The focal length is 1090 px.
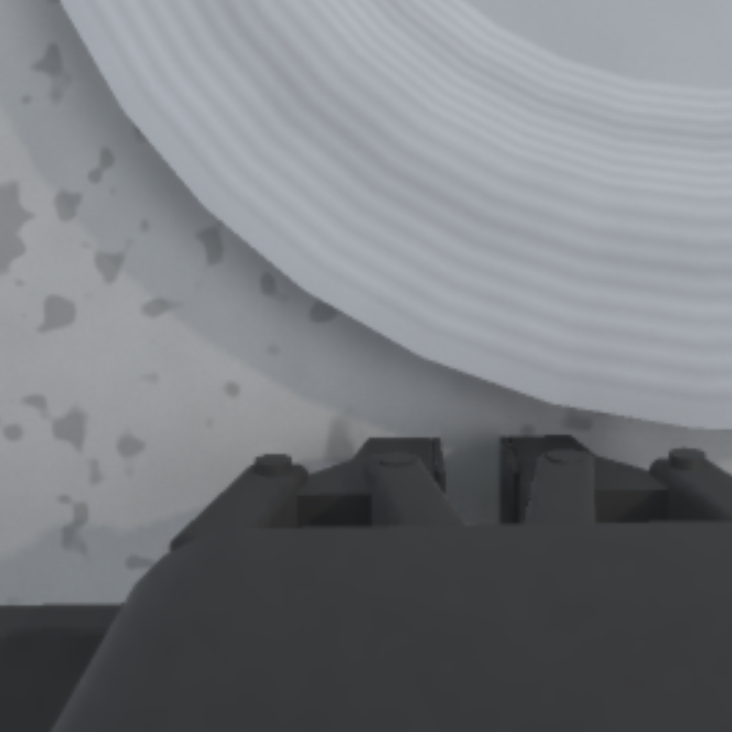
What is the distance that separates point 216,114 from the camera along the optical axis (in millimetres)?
152

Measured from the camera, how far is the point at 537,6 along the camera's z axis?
150 mm

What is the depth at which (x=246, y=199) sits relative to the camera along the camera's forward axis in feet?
0.49

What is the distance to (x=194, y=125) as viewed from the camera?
152mm

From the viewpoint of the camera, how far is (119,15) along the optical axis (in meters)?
0.15

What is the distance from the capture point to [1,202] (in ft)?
0.58

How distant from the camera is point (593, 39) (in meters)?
0.15

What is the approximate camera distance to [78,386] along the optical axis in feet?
0.58

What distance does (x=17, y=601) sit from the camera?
7.15 inches
